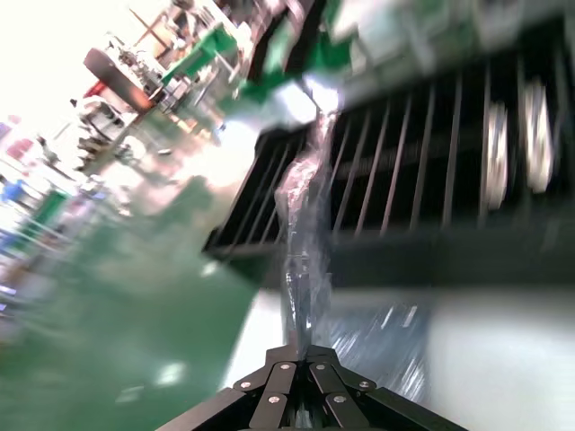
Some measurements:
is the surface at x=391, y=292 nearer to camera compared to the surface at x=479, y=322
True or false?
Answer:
false
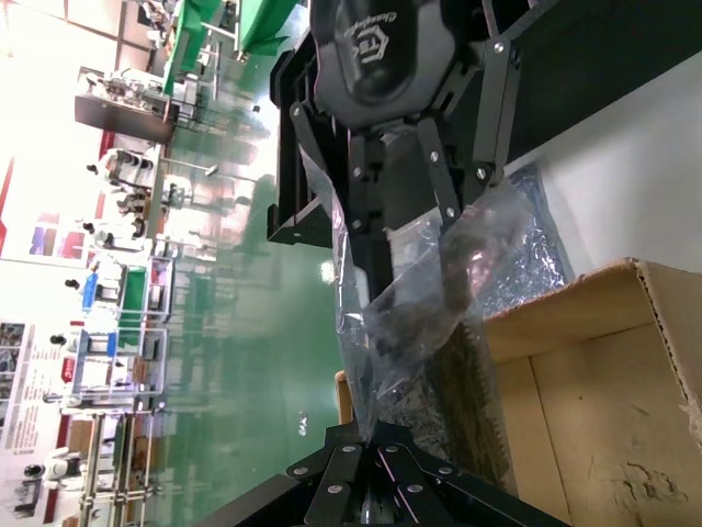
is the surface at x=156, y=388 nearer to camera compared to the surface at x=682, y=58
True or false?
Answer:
false
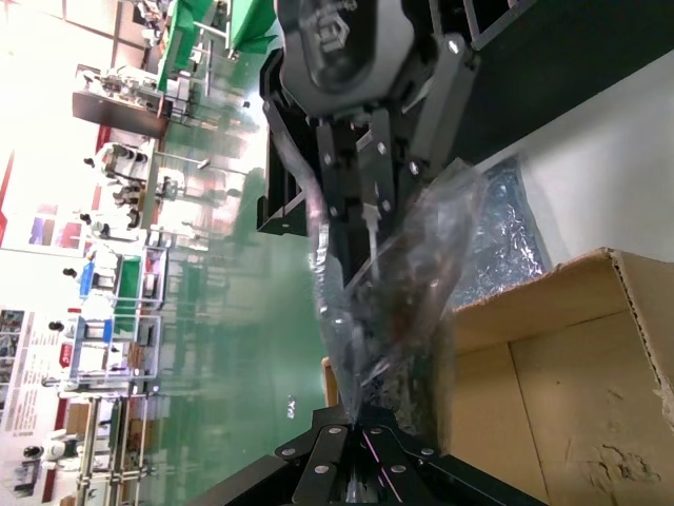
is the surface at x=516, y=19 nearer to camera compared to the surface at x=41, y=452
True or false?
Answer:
true
